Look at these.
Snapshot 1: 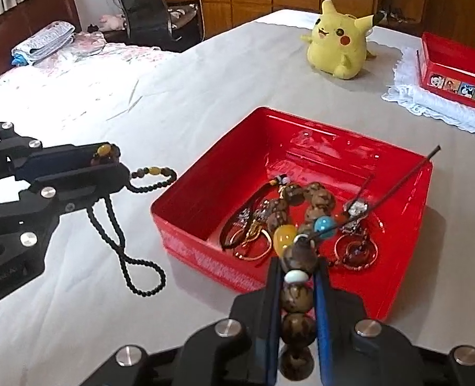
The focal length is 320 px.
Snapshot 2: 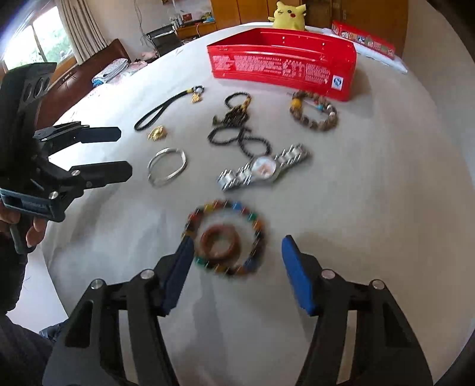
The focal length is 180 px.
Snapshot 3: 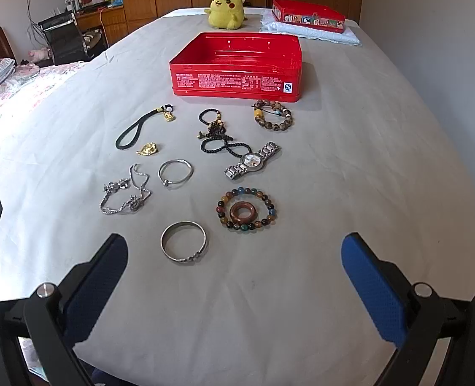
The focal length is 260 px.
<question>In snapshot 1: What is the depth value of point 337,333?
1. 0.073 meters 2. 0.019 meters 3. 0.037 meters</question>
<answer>1.</answer>
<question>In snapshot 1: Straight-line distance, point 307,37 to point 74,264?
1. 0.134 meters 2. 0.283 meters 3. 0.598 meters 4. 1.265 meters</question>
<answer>3.</answer>
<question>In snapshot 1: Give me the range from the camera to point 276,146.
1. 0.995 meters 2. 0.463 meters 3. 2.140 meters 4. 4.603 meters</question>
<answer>2.</answer>
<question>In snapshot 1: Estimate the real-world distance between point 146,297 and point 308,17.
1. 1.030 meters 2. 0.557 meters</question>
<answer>1.</answer>
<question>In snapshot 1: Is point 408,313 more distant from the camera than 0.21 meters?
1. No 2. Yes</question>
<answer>2.</answer>
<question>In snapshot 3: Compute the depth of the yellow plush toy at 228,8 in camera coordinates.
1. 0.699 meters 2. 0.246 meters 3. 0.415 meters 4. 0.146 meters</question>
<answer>1.</answer>
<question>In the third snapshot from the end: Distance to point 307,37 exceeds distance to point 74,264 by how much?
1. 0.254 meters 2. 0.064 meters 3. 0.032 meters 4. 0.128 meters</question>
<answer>1.</answer>
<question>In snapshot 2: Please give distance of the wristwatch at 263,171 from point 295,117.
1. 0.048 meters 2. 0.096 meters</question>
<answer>2.</answer>
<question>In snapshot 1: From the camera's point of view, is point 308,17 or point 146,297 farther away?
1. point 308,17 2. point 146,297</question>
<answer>1.</answer>
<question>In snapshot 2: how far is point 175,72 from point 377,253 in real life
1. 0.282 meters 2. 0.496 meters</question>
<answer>2.</answer>
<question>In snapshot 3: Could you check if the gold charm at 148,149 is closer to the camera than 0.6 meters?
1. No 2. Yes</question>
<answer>2.</answer>
